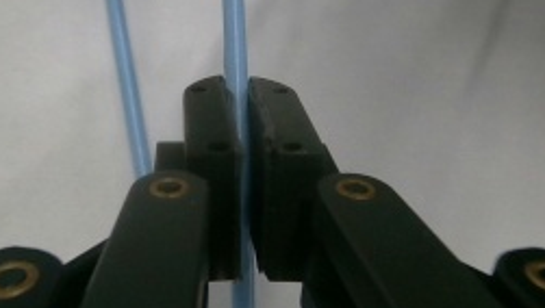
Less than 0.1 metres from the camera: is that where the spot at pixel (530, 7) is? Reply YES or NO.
NO
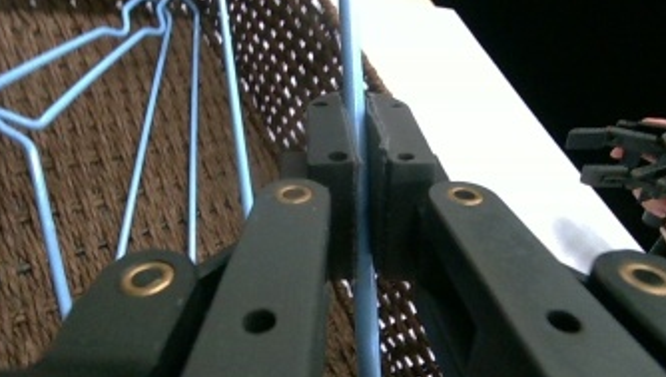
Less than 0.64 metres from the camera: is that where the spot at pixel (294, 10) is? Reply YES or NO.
YES
